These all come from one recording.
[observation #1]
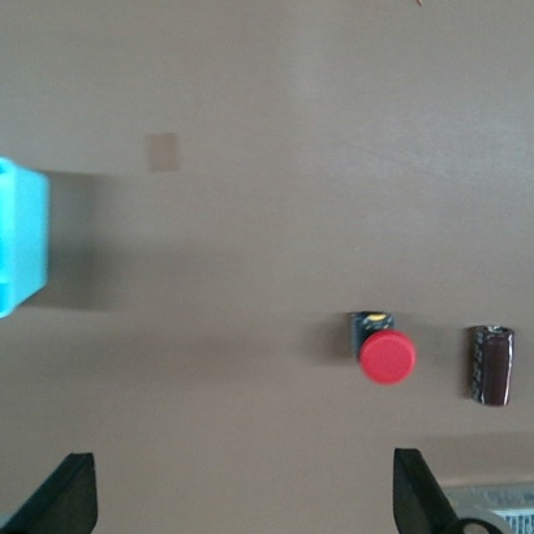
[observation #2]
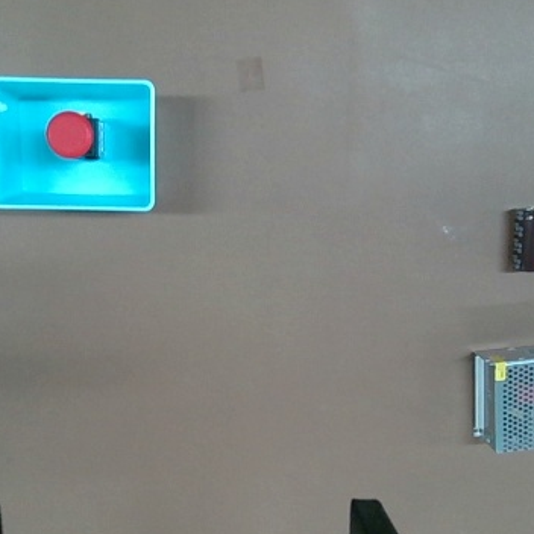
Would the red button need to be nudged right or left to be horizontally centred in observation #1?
left

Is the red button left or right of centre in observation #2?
left

